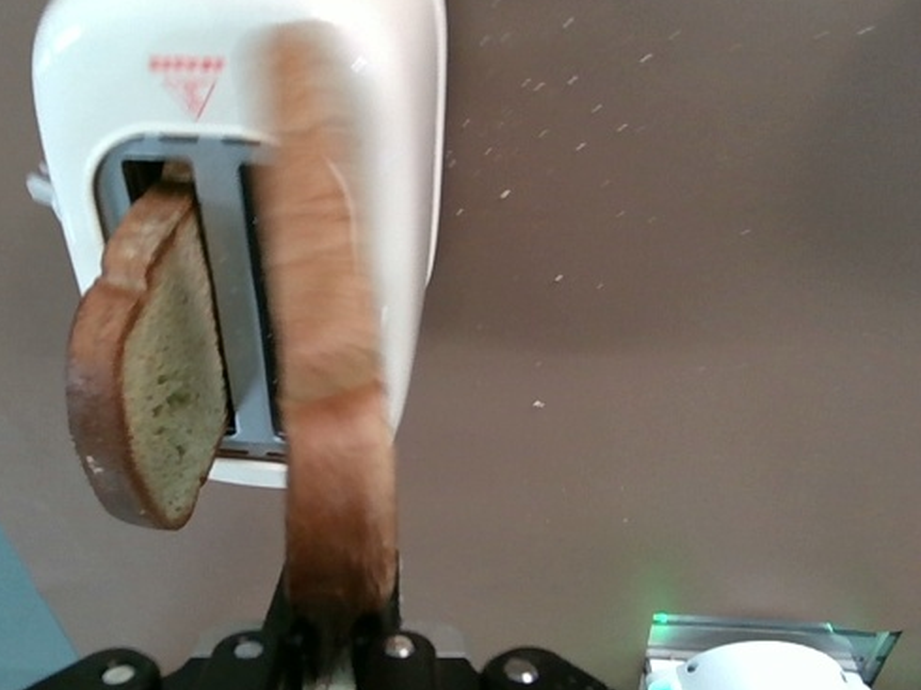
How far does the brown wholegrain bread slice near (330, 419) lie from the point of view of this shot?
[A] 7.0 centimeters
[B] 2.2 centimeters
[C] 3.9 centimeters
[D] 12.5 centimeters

D

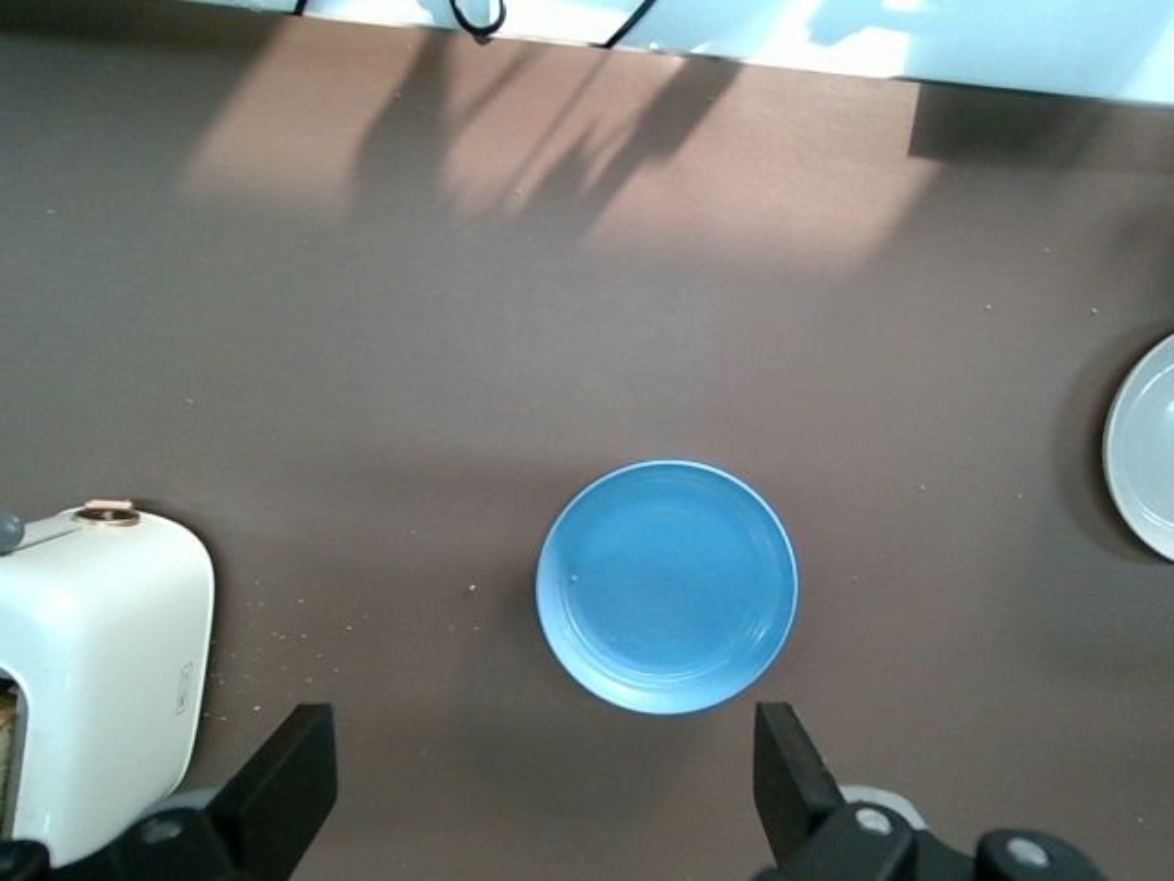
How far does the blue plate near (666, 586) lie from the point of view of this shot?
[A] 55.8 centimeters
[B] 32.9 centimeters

A

